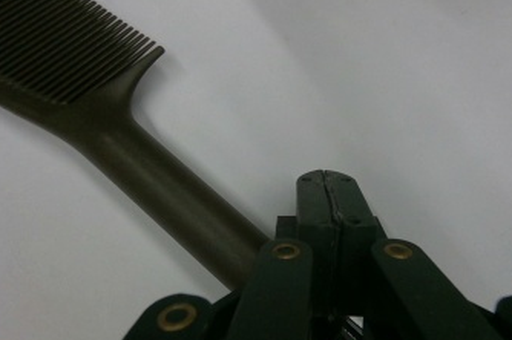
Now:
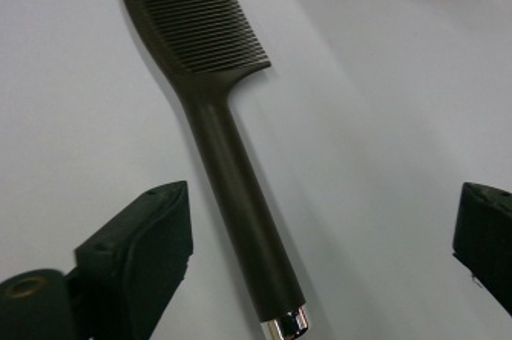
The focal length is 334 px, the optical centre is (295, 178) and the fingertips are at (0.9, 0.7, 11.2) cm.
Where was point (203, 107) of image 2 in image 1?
[100, 141]
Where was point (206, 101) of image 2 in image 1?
[99, 131]
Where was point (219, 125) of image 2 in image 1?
[137, 151]
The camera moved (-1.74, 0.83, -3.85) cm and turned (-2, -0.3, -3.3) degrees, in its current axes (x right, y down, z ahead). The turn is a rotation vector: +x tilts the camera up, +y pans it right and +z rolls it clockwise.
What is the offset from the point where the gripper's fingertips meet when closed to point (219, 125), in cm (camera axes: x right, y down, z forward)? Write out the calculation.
In image 1: (137, 151)
Lens distortion: small
Corrected for the turn = (137, 151) rotated by (2, 0.3, 3.3) degrees = (141, 130)
Parallax in x = 141 - 219 = -78 px
Pixels from centre = 141 - 295 = -154 px
Depth = (focal length * move right - pixels from centre * move ahead) / parallax = (334 * (-1.74) - (-154) * (-3.85)) / (-78) = (-581.16 - 592.9) / (-78) = -1174.06 / (-78) = 15.1 cm
Right of the camera = (x - centre x) * depth / focal length = (219 - 295) * 15.1 / 334 = -3.4 cm
Down from the camera = (y - centre y) * depth / focal length = (125 - 178) * 15.1 / 334 = -2.4 cm
Offset = (right, down, depth) - fingertips = (-3.4, -2.4, 15.1) - (0.9, 0.7, 11.2) = (-4.3, -3.1, 3.9) cm
Would the fingertips close on that exact spot? no
